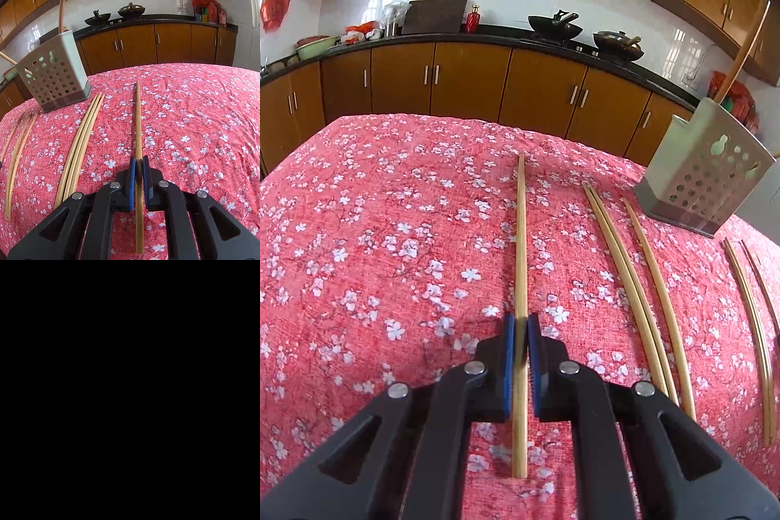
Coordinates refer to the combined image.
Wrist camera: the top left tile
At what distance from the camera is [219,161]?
10.8cm

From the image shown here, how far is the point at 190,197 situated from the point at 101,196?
58 millimetres

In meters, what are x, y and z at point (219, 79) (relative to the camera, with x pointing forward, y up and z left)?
(0.216, 0.119, -0.209)

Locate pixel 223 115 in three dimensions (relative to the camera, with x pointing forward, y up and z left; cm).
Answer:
(14.9, 2.2, -14.3)

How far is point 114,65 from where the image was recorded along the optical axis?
1204mm

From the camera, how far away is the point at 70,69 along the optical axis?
0.180 metres

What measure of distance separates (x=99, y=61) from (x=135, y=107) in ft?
4.028

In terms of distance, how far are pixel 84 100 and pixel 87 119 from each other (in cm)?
7.1

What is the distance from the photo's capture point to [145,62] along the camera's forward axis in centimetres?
119.8

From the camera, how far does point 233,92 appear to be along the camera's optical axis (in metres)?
0.181

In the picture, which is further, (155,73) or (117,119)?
(155,73)

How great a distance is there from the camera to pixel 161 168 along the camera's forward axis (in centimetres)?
12.1

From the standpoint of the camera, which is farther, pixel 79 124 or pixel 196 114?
pixel 79 124

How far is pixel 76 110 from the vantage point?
0.218 m

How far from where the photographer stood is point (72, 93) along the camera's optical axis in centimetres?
22.0

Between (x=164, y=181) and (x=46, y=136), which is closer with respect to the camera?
(x=164, y=181)

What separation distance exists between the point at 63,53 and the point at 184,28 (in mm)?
1352

